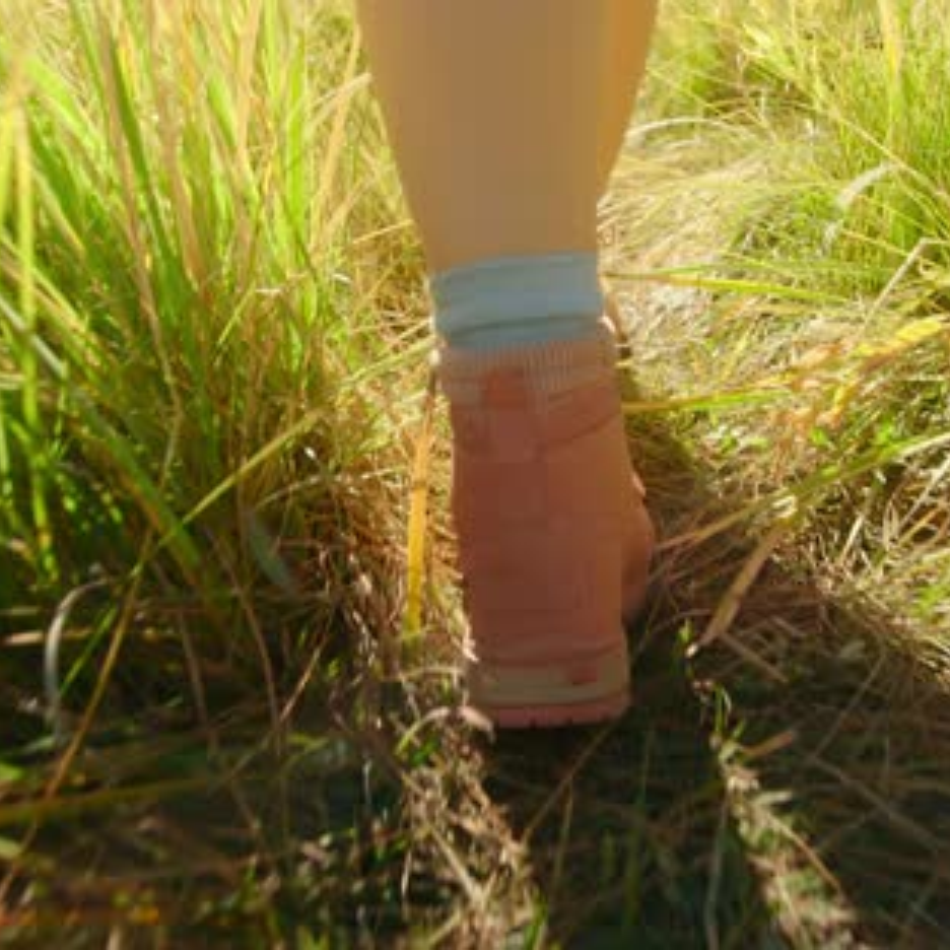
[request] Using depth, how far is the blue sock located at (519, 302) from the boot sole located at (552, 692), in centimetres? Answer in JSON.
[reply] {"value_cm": 18.1}
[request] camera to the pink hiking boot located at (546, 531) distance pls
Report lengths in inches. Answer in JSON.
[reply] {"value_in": 23.2}
